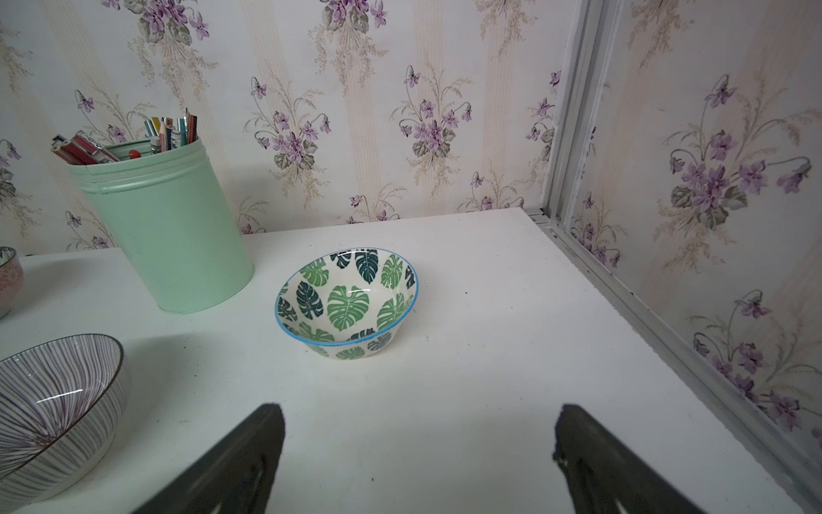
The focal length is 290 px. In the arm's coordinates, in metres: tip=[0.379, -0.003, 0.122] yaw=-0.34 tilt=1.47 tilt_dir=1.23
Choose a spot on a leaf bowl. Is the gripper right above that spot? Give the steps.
Leaf bowl: pixel (346, 300)
Going straight down, the gripper lands: below the picture
Error right in the picture ≈ -0.080 m
Error up in the picture ≈ 0.186 m
Picture right, in the arm's axes = (cos(yaw), sin(yaw)) = (cos(-0.34), sin(-0.34)) = (0.943, -0.333)
Picture up, in the arm's axes = (-sin(yaw), cos(yaw)) = (0.333, 0.943)
Move = error right × picture right + error up × picture up = -0.080 × (0.943, -0.333) + 0.186 × (0.333, 0.943) = (-0.014, 0.202) m
Target = tip + move = (0.379, -0.003) + (-0.014, 0.202) = (0.365, 0.199) m
Length of the move = √((-0.014)² + 0.202²) = 0.202 m
Lined up (within 0.02 m)? 0.202 ≥ 0.02, so no
